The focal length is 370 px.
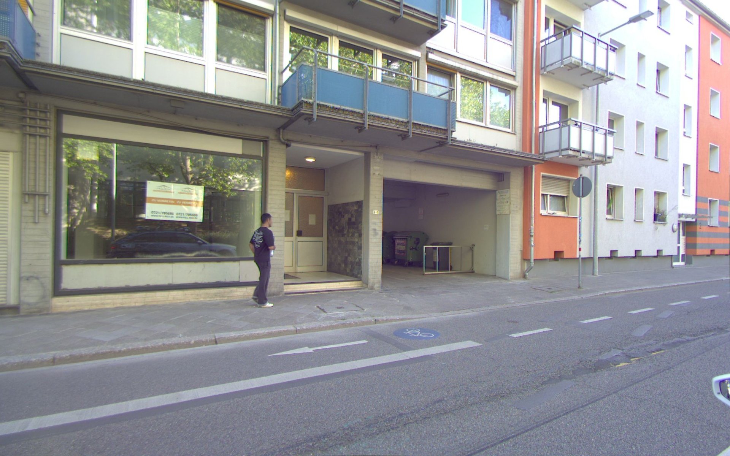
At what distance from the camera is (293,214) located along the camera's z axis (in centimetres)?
1103

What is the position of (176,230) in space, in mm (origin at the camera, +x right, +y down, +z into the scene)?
(-10096, -35, 19799)

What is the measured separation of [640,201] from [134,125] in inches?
729

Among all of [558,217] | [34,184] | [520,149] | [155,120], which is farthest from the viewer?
[558,217]

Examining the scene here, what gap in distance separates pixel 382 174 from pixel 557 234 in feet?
23.2

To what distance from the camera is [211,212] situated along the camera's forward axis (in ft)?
50.6

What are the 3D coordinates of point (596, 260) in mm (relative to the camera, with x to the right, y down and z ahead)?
(9032, 1112, 14769)

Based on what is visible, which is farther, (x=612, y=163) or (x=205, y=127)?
(x=612, y=163)

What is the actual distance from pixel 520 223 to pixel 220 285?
371 inches

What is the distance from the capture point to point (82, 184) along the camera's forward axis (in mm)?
10698

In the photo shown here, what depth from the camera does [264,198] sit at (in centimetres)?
809

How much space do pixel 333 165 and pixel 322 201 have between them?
111 centimetres

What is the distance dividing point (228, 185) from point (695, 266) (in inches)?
790

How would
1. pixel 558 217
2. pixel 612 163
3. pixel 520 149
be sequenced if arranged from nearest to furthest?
pixel 520 149
pixel 558 217
pixel 612 163

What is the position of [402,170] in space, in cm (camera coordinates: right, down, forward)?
(100, -164, 1066)

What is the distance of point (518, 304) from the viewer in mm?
8542

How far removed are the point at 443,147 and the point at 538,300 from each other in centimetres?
441

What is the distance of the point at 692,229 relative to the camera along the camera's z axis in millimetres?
18778

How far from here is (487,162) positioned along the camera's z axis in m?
11.6

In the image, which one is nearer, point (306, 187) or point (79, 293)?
point (79, 293)

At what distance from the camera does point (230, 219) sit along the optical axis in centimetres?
1132

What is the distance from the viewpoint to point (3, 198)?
6084mm
